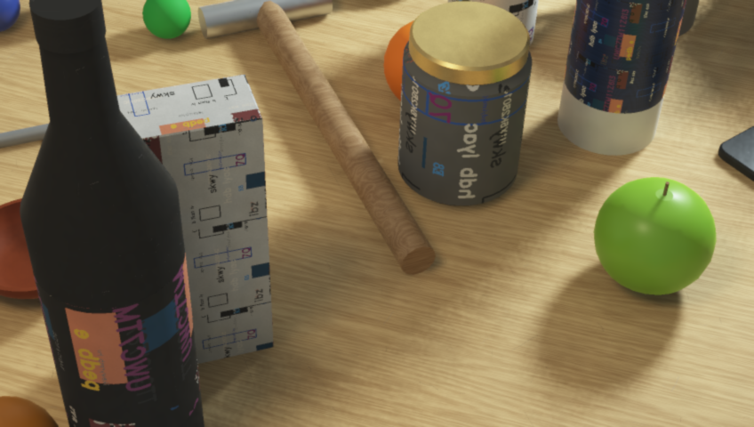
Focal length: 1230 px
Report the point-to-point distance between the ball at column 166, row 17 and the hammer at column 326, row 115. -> Just about 7.0in.
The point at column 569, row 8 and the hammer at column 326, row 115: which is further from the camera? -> The more distant is the point at column 569, row 8.
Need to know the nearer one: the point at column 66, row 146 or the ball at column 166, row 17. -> the point at column 66, row 146
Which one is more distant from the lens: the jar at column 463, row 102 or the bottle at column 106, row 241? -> The jar lies farther out.
